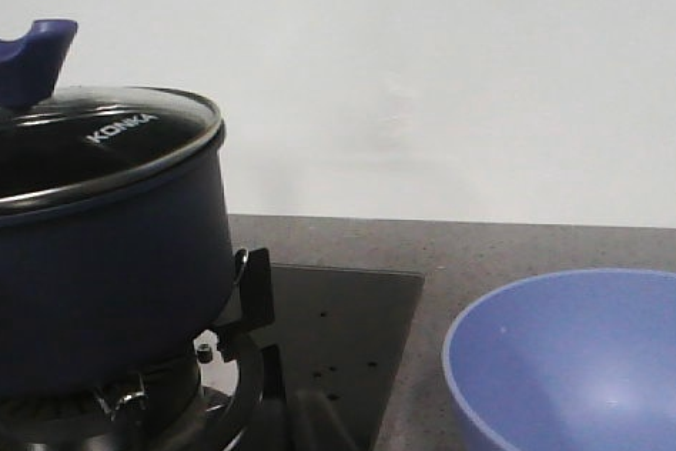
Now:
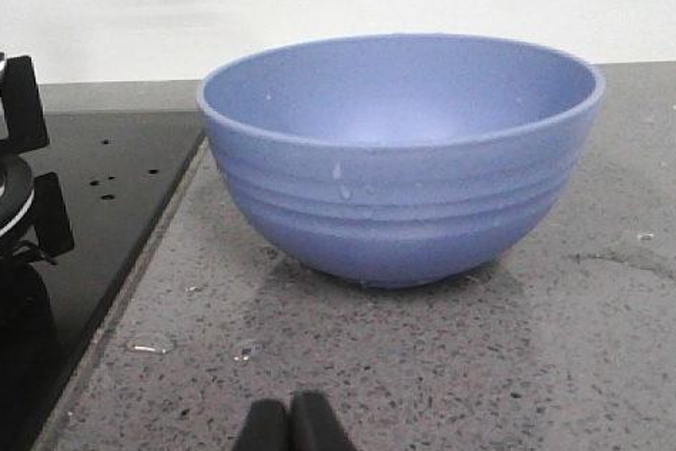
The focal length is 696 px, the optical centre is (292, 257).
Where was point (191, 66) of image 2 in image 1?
[398, 205]
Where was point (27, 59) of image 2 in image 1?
[265, 251]
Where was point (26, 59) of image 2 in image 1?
[264, 251]
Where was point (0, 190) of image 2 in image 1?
[235, 378]
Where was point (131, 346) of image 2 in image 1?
out of view
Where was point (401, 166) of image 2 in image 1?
out of view
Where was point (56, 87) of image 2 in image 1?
[270, 222]
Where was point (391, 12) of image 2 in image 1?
[615, 164]
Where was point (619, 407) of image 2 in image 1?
out of view
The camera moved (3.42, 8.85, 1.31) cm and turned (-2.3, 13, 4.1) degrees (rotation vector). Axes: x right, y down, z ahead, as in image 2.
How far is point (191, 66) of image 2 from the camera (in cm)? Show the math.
In image 1: (398, 205)
Lens distortion: small
Corrected for the turn = (398, 205) rotated by (2.3, -13, -4.1) degrees = (234, 175)
Disparity in y = 175 - 66 = 109 px
Pixels from centre = 175 - 257 = -82 px
Depth = (focal length × move down - pixels from centre × move ahead) / disparity = (696 × 8.85 - (-82) × 1.31) / 109 = (6159.6 - (-107.42)) / 109 = 6267.02 / 109 = 57.5 cm
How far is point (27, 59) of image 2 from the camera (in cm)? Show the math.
In image 1: (265, 251)
Lens distortion: small
Corrected for the turn = (265, 251) rotated by (2.3, -13, -4.1) degrees = (101, 230)
Disparity in y = 230 - 59 = 171 px
Pixels from centre = 230 - 257 = -27 px
Depth = (focal length × move down - pixels from centre × move ahead) / disparity = (696 × 8.85 - (-27) × 1.31) / 171 = (6159.6 - (-35.37)) / 171 = 6194.97 / 171 = 36.2 cm
